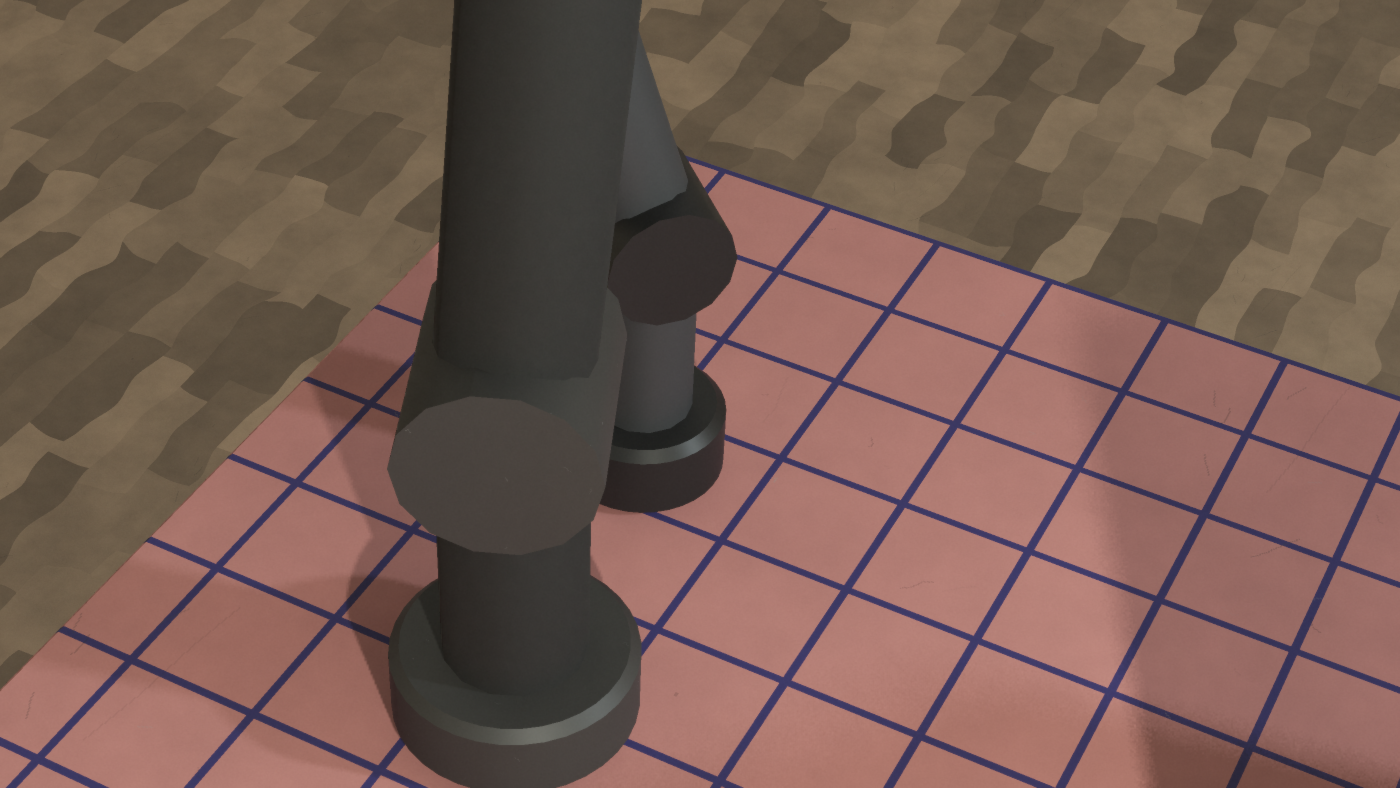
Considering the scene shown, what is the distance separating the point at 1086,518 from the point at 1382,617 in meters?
0.123

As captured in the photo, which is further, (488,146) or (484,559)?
(484,559)

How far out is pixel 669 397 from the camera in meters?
1.003

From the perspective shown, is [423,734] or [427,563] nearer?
[423,734]

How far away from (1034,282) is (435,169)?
4.236ft

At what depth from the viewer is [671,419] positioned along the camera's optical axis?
1012 millimetres

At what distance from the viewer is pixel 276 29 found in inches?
99.60

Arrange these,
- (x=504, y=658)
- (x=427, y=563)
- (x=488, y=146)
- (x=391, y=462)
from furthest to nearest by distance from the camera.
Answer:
(x=427, y=563), (x=504, y=658), (x=391, y=462), (x=488, y=146)

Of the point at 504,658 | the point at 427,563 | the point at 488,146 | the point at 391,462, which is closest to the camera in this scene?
the point at 488,146

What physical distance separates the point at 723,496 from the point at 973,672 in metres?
0.134

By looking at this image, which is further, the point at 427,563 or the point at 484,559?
the point at 427,563

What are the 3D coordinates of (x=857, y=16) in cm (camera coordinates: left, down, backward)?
(-16.2, -38.7, -258.7)

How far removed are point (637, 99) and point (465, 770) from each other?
24.9 centimetres

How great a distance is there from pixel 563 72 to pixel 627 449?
0.302 meters

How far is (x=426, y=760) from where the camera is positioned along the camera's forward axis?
3.009ft

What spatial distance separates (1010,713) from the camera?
0.955 metres

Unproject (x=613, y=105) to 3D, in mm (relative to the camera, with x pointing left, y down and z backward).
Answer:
(26, -86, -747)

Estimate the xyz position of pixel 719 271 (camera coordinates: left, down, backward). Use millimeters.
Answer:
(-7, -46, -957)

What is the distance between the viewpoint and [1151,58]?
100.37 inches

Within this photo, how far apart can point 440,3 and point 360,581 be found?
1657mm

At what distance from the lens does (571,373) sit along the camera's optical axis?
2.666ft

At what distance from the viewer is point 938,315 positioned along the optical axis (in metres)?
1.129

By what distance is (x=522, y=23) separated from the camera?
28.12 inches
